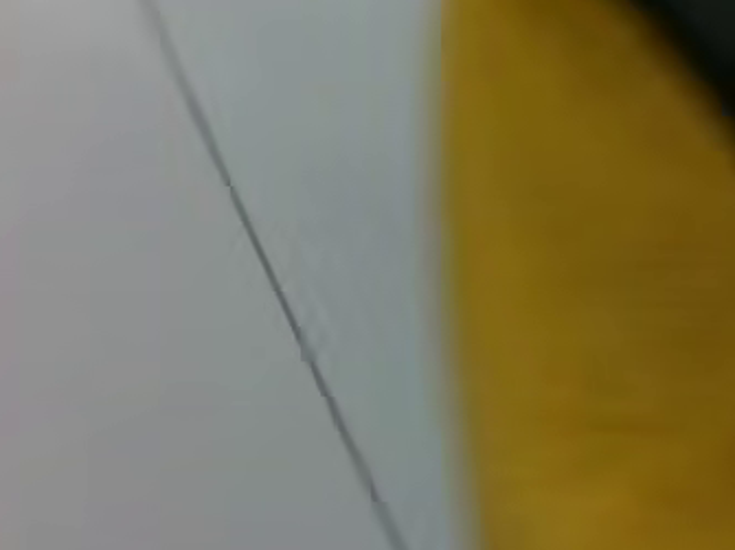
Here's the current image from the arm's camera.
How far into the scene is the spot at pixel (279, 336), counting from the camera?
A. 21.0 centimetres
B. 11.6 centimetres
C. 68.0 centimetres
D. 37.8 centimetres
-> C
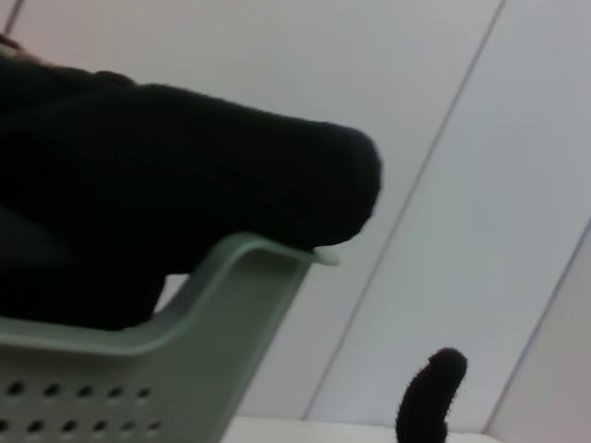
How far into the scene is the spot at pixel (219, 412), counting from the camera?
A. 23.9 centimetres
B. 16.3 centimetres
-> A
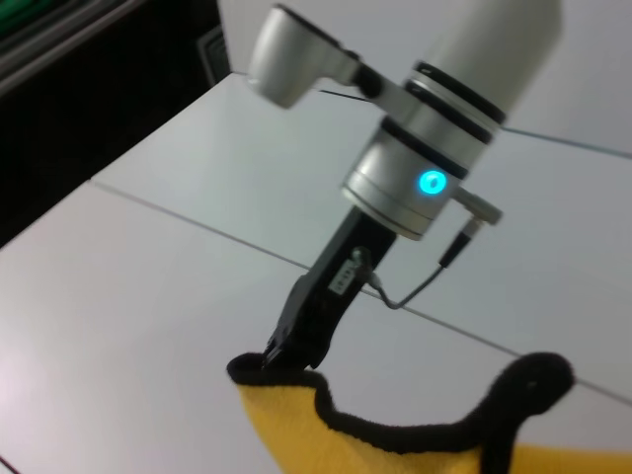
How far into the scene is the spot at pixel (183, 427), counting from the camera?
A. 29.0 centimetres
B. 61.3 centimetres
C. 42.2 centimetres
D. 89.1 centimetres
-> B
